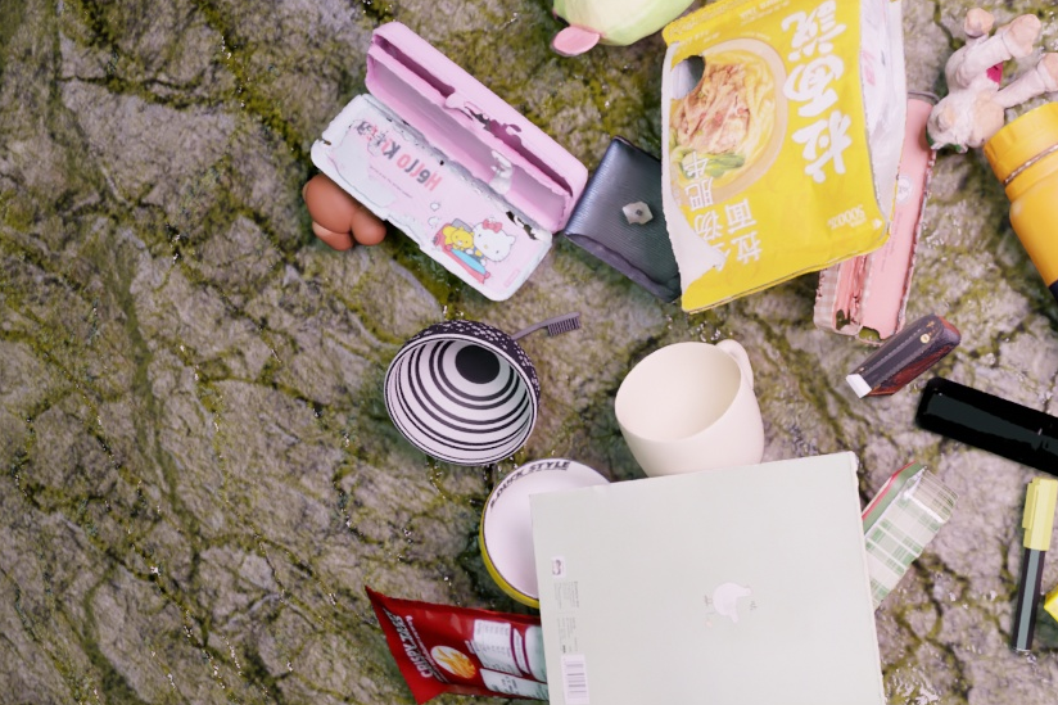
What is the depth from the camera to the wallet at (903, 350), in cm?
81.1
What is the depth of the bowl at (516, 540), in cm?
92.2
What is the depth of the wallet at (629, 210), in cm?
89.4
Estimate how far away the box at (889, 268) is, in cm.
85.0
